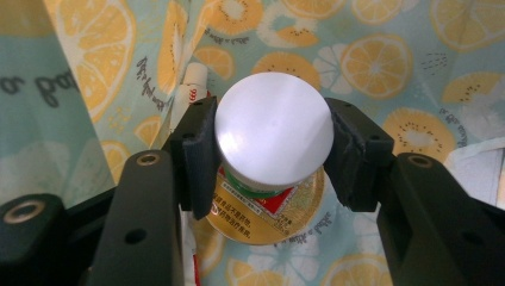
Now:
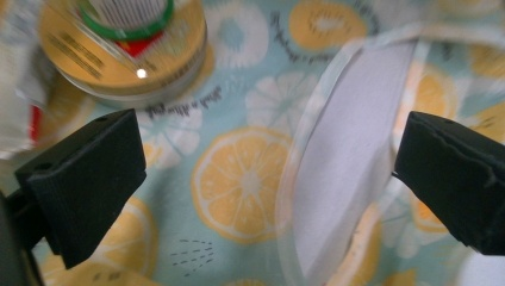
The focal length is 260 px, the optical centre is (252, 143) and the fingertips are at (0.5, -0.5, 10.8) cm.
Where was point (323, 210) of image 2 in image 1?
out of view
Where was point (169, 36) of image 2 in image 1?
[299, 189]
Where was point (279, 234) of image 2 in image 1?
out of view
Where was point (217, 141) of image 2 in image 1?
[334, 267]
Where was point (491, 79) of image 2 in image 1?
out of view
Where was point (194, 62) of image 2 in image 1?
[315, 204]
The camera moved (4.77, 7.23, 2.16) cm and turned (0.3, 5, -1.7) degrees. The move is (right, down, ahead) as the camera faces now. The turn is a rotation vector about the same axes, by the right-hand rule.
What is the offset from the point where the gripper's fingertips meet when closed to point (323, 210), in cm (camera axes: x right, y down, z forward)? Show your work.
In image 1: out of view, so can't triangulate
Depth by eye ~ 12.2 cm
Right of the camera = (x - centre x) * depth / focal length = (323 - 252) * 12.2 / 260 = 3.3 cm
Down from the camera = (y - centre y) * depth / focal length = (210 - 143) * 12.2 / 260 = 3.1 cm
Offset = (right, down, depth) - fingertips = (3.3, 3.1, 12.2) - (0.5, -0.5, 10.8) = (2.8, 3.6, 1.4) cm
Would closing now pinch that exact spot? no
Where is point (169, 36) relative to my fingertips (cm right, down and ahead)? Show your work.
In image 1: (299, 189)
Lens distortion: small
Without the rotation = (299, 189) rotated by (-0.3, -5, 1.7) degrees = (275, 191)
Disparity in y = 191 - 36 = 155 px
Pixels from centre = 191 - 143 = 48 px
Depth = (focal length * move down - pixels from centre * move ahead) / disparity = (260 * 7.23 - 48 * 2.16) / 155 = (1879.8 - 103.68) / 155 = 1776.12 / 155 = 11.5 cm
Right of the camera = (x - centre x) * depth / focal length = (169 - 252) * 11.5 / 260 = -3.7 cm
Down from the camera = (y - centre y) * depth / focal length = (36 - 143) * 11.5 / 260 = -4.7 cm
Offset = (right, down, depth) - fingertips = (-3.7, -4.7, 11.5) - (0.5, -0.5, 10.8) = (-4.2, -4.2, 0.7) cm
Would closing now pinch that exact spot? no
